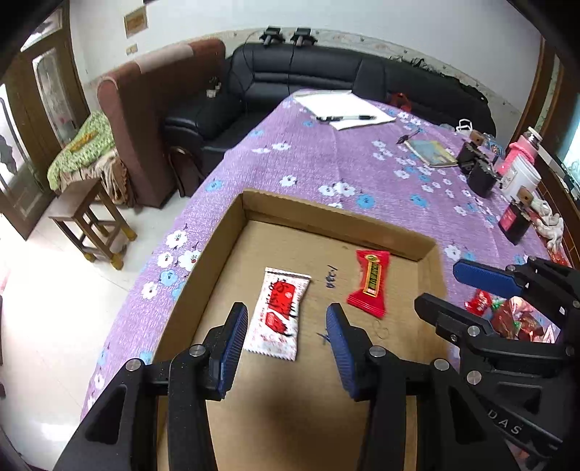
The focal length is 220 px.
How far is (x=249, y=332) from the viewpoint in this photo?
0.161 meters

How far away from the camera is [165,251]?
20.1 cm

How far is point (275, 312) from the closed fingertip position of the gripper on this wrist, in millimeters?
40

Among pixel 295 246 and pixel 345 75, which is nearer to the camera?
pixel 295 246

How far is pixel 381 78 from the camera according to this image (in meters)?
0.918

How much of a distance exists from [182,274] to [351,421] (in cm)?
19.2

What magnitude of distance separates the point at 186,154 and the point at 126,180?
41.9 centimetres

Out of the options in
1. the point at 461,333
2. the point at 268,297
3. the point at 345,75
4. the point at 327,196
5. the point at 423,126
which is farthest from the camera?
the point at 345,75

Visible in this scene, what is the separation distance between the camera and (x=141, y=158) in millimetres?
923

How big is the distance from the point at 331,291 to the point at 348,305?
19 mm

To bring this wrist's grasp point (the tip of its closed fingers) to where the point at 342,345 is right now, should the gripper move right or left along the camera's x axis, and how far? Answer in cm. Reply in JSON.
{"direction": "right", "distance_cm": 2.4}

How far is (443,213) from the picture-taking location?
0.256 m

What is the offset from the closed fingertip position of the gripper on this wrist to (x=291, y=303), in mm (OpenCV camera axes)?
(4, 7, 39)

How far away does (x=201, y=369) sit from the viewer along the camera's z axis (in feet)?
0.228

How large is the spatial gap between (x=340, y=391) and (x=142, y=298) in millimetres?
190

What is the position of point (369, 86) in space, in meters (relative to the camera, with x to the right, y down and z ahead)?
(0.480, -0.947, 0.966)

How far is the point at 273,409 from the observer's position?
13.4cm

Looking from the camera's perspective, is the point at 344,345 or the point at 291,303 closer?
the point at 344,345

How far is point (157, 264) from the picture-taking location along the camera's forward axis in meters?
0.194

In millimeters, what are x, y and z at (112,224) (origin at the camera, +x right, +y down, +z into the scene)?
(-1028, -151, 1017)

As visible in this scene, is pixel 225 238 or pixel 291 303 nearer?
pixel 291 303

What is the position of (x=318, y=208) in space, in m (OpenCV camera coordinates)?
(0.029, -0.037, 0.198)

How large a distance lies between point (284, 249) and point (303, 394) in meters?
0.131

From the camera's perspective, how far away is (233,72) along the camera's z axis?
105.8cm

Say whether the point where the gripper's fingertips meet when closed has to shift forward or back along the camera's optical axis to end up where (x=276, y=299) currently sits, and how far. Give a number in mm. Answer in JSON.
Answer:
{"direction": "forward", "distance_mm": 41}

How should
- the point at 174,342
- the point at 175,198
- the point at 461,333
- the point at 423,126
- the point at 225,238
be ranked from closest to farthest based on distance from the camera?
the point at 461,333 → the point at 174,342 → the point at 225,238 → the point at 423,126 → the point at 175,198

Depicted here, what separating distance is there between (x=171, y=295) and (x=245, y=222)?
0.347 ft
